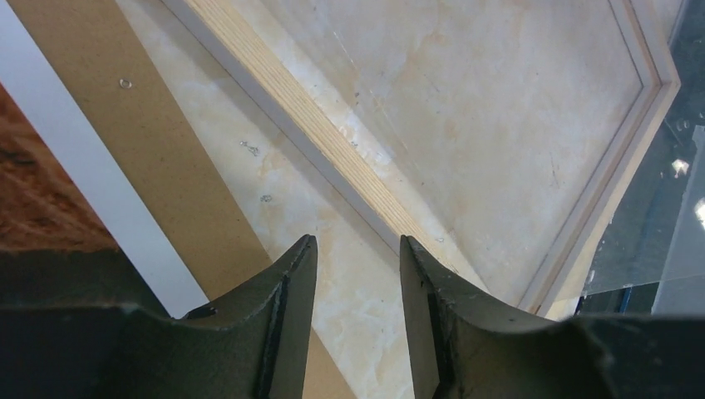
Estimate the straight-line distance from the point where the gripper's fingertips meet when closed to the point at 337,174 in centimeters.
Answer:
6.2

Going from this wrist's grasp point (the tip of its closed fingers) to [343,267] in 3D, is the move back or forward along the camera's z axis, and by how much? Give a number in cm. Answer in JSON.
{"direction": "forward", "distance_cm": 5.5}

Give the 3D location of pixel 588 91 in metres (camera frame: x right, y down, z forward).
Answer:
(0.206, -0.097, 0.319)

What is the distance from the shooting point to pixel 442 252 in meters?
0.241

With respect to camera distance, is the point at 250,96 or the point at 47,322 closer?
the point at 47,322

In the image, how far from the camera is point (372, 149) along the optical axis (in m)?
0.212

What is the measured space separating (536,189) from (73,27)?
0.988ft

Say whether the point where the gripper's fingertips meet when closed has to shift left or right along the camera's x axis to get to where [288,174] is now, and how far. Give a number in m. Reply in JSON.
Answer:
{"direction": "left", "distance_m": 0.036}

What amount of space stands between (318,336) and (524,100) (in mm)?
228

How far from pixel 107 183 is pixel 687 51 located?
1.777 feet

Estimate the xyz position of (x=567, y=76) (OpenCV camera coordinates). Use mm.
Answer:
(178, -105, 304)

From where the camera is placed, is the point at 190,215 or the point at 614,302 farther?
the point at 614,302

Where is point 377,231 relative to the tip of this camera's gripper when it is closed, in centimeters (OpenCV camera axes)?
(1.2, 0.0, 6.6)

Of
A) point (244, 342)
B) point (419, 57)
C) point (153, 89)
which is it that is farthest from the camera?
point (419, 57)

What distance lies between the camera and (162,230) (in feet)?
0.516

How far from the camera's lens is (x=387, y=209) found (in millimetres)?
215

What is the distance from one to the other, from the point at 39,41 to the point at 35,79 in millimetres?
15

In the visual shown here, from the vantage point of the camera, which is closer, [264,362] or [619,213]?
[264,362]

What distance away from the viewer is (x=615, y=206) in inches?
12.24

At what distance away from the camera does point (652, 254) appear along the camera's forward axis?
1.246ft

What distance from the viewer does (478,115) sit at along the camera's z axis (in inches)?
9.98

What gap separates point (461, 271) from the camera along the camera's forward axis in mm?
250

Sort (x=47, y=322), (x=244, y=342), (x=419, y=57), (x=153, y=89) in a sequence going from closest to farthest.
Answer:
(x=47, y=322), (x=244, y=342), (x=153, y=89), (x=419, y=57)

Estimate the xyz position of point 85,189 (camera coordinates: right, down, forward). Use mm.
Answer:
(-110, -4, 143)

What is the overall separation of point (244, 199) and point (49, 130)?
79 millimetres

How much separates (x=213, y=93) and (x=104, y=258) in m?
0.086

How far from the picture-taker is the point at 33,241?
0.444 ft
